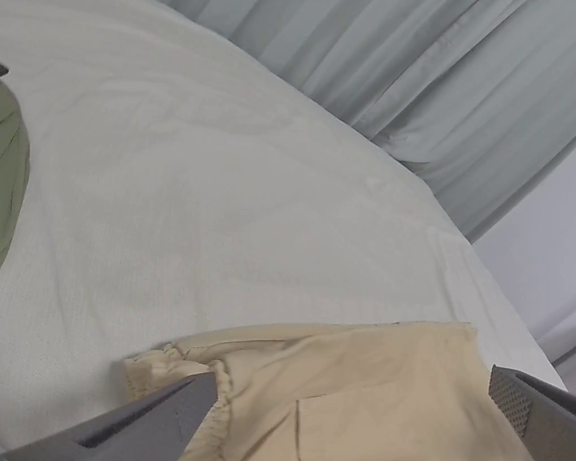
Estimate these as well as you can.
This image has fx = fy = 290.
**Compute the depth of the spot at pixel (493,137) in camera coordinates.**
about 133.6 cm

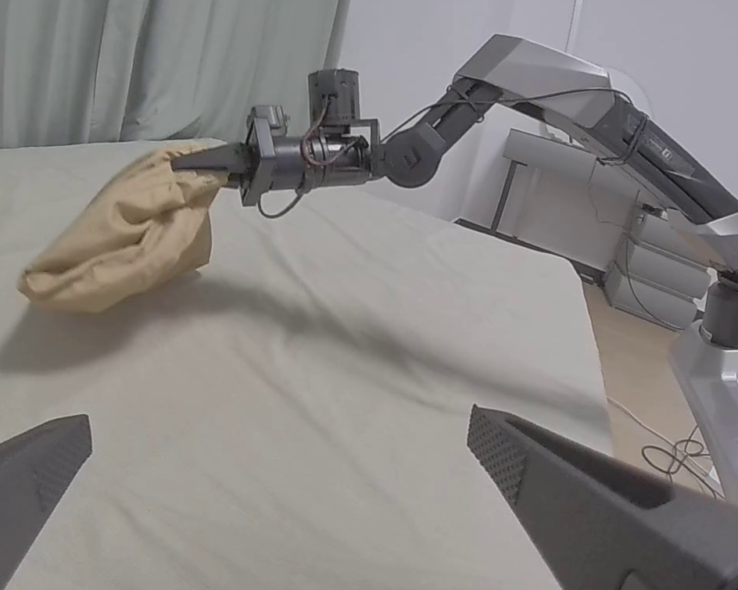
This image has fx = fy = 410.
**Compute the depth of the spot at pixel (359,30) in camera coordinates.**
about 190.3 cm

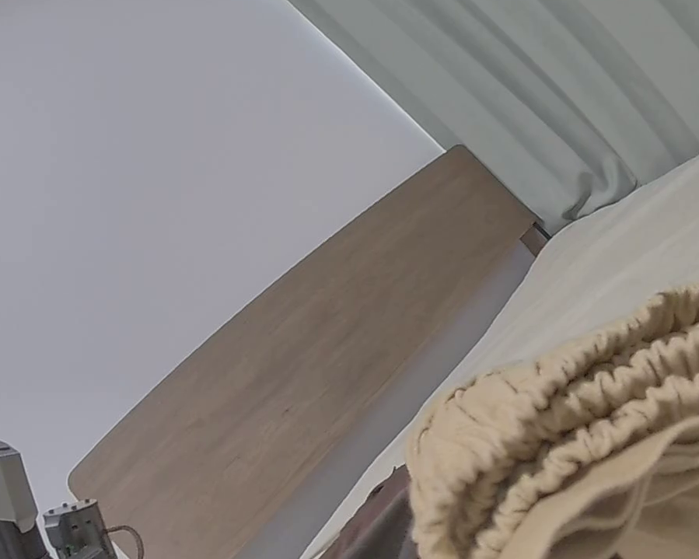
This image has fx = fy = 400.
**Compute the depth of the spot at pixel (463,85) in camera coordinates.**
about 116.7 cm

